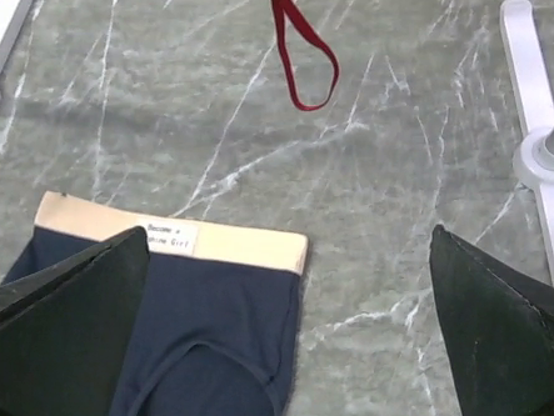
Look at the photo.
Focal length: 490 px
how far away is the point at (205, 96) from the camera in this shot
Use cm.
53.7
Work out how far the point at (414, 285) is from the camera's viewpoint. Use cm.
44.1
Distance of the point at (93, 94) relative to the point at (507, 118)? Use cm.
44.9
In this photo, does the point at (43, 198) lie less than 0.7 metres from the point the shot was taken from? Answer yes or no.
yes
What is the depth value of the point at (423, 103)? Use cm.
50.0
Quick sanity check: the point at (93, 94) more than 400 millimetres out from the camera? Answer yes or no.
yes
